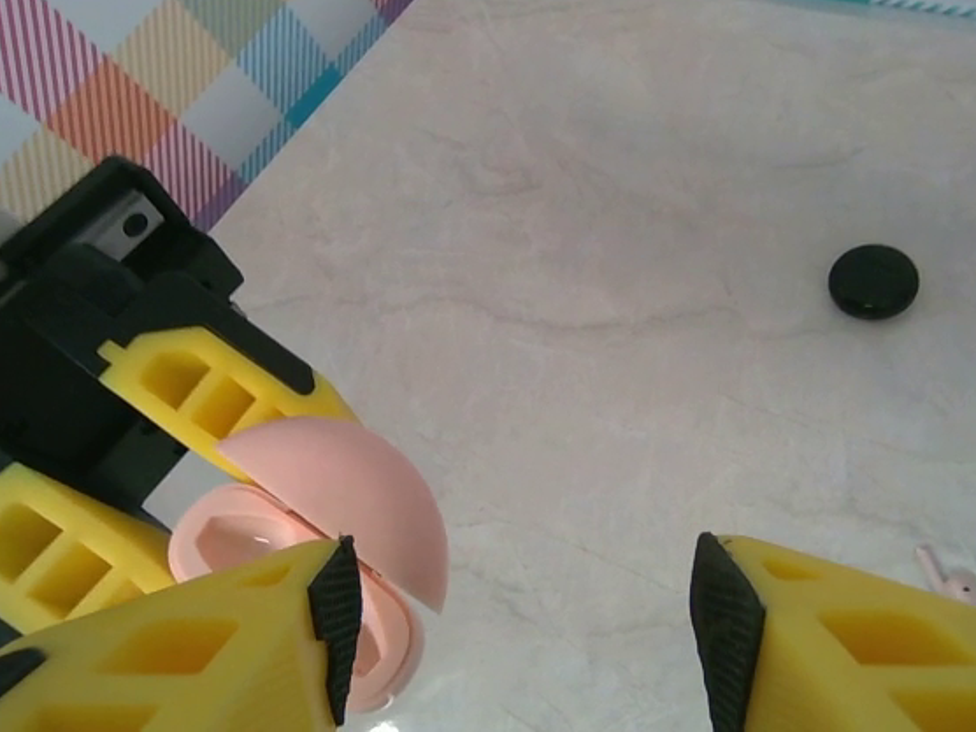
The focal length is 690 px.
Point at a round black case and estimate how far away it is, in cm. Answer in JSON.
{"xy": [875, 278], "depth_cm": 41.1}
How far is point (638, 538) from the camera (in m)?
0.408
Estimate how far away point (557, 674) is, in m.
0.389
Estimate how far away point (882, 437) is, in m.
0.383
